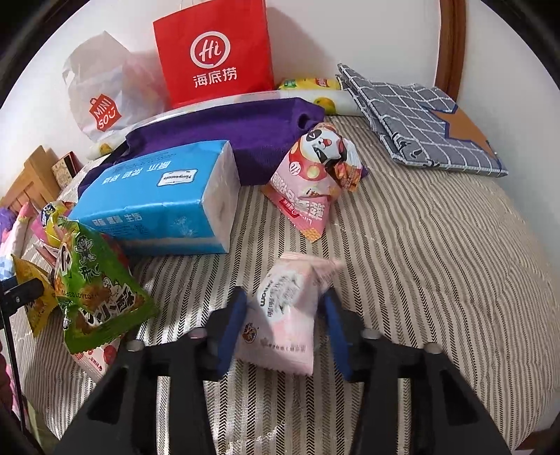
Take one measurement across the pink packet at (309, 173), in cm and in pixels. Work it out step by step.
Physical size ≈ 5.1 cm
Edge pixels: (285, 156), (338, 195)
Size in pixels = sqrt((338 - 285)^2 + (195 - 156)^2) = 66 px
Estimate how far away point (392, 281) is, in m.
0.13
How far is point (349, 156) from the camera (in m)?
0.15
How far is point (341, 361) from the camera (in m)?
0.07
